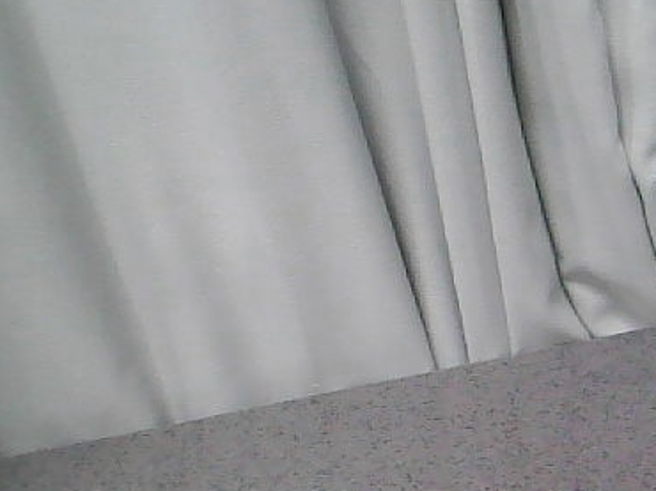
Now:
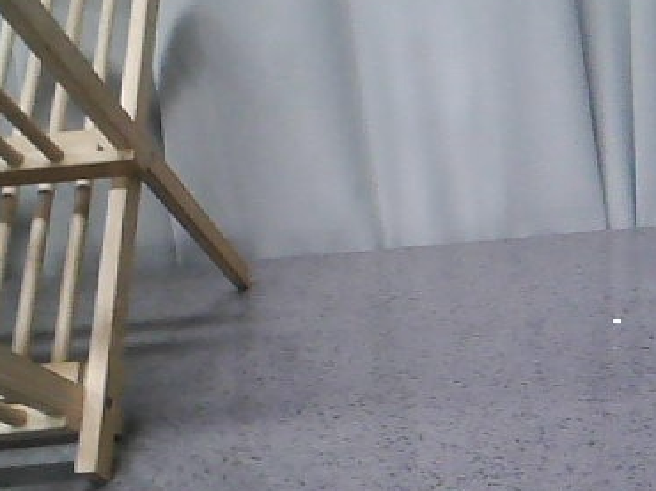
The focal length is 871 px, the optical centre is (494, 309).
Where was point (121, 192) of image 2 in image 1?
out of view
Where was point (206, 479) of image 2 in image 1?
out of view
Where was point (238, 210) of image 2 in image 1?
out of view
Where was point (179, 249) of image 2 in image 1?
out of view
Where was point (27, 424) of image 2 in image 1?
out of view
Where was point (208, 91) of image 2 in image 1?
out of view
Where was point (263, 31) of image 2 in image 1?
out of view
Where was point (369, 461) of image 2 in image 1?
out of view
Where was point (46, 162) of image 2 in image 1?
out of view
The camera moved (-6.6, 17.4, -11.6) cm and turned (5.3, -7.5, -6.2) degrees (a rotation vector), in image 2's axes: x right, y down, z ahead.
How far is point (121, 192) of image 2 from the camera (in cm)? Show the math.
Same point in image 1: out of view, so can't triangulate
Depth by eye ≈ 50.6 cm
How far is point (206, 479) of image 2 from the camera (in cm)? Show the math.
Same point in image 1: out of view, so can't triangulate
Depth by eye ≈ 43.7 cm
